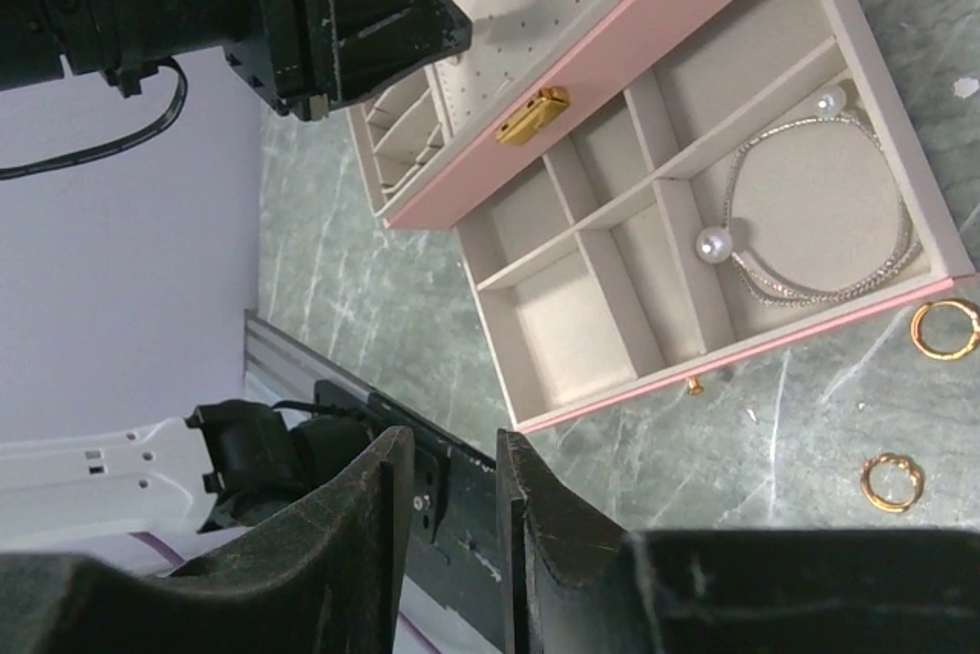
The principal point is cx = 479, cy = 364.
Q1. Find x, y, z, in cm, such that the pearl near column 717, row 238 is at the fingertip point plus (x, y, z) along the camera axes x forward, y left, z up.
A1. (12.3, -10.4, 7.1)

